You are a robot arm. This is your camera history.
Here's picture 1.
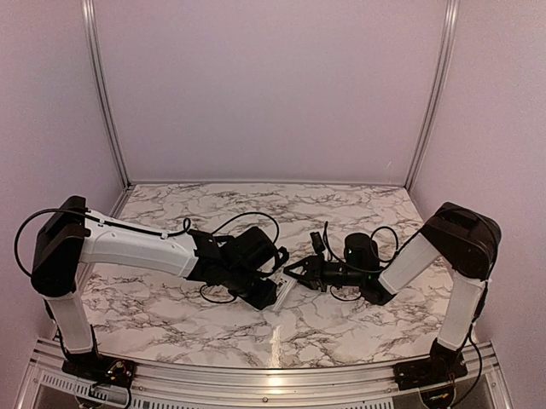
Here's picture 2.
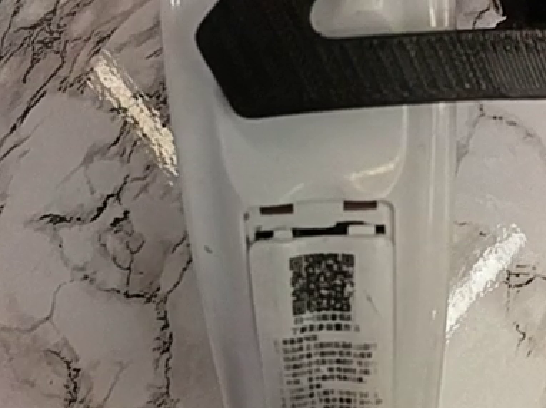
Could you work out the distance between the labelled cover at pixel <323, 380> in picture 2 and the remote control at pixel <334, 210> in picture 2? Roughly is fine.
31 mm
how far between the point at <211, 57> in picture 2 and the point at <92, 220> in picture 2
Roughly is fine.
92 mm
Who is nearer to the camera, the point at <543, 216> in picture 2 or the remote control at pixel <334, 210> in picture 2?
the remote control at pixel <334, 210> in picture 2
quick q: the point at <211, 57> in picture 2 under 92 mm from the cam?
yes
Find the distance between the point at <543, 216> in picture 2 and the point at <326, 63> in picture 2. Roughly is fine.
129 mm
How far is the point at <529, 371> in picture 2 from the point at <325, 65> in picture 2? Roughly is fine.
143 mm
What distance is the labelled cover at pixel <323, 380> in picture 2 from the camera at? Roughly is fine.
81 mm
